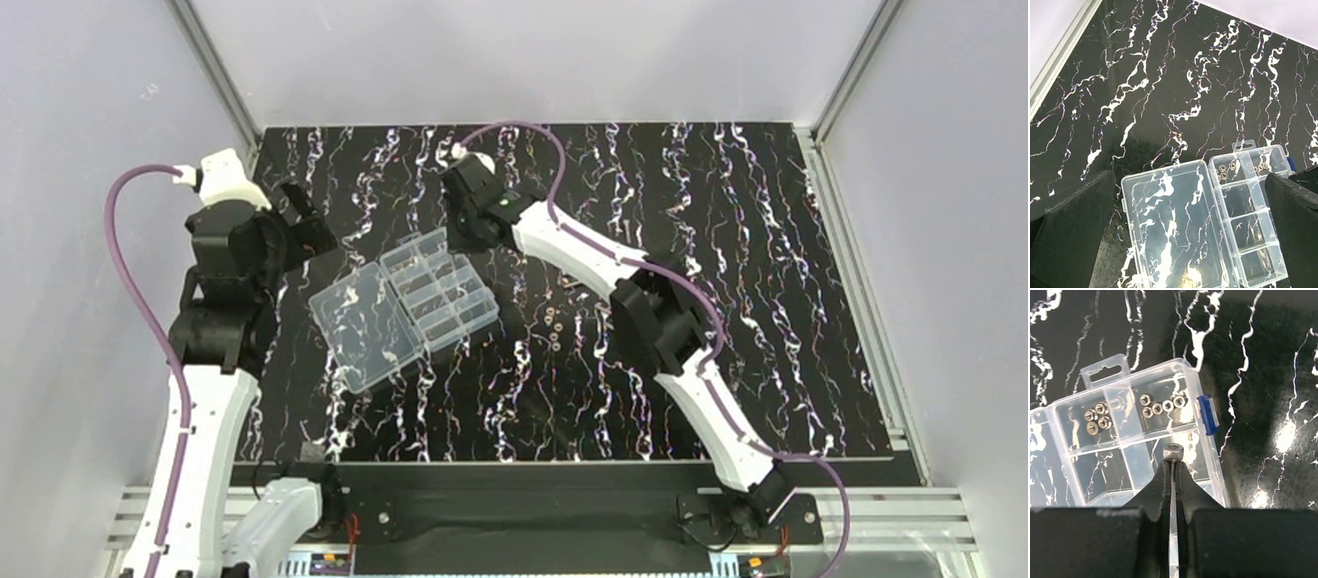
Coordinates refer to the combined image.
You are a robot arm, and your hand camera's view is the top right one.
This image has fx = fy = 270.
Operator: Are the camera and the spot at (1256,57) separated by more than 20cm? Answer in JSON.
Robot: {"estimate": true}
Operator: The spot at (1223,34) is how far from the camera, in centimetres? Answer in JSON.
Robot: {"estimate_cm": 56.4}
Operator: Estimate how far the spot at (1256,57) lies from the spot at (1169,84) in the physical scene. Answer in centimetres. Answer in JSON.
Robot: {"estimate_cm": 20.5}
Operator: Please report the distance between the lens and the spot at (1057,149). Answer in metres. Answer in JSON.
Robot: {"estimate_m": 0.430}
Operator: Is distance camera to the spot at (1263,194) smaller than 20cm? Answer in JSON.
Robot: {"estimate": false}
